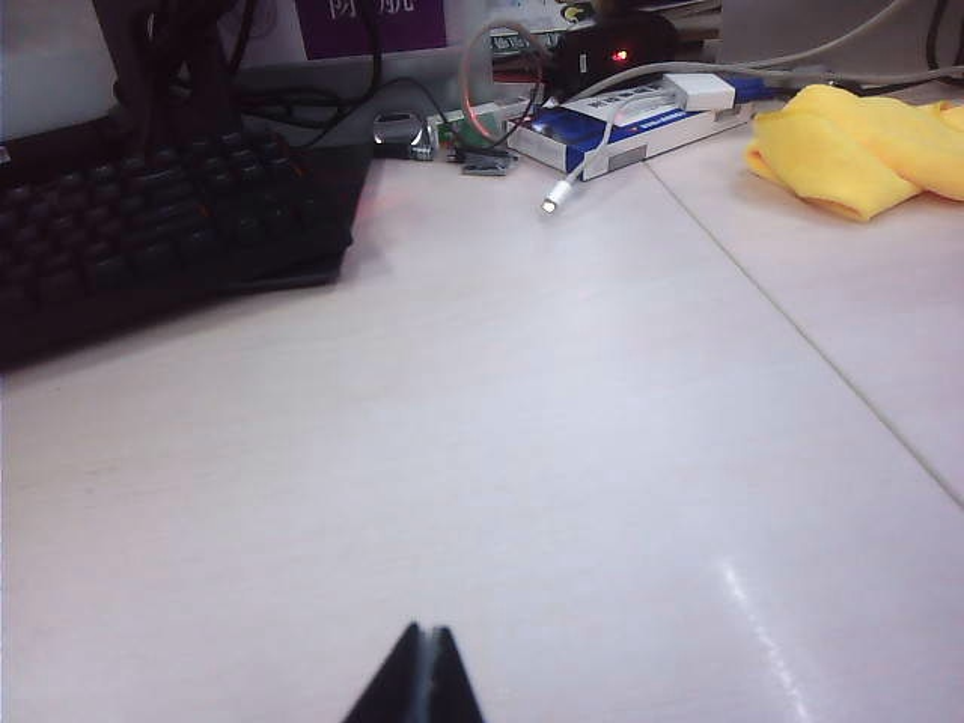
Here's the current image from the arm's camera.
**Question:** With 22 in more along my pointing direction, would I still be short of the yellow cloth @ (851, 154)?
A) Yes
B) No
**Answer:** B) No

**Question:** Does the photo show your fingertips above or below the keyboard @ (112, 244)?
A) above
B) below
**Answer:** B) below

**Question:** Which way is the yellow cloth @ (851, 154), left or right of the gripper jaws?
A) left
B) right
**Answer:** B) right

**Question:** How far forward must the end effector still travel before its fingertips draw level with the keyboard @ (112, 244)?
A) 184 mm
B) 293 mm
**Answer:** B) 293 mm

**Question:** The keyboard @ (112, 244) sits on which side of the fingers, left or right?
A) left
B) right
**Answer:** A) left

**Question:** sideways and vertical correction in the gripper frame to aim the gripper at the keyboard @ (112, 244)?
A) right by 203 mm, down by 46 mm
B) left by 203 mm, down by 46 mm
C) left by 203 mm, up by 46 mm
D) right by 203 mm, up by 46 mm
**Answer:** B) left by 203 mm, down by 46 mm

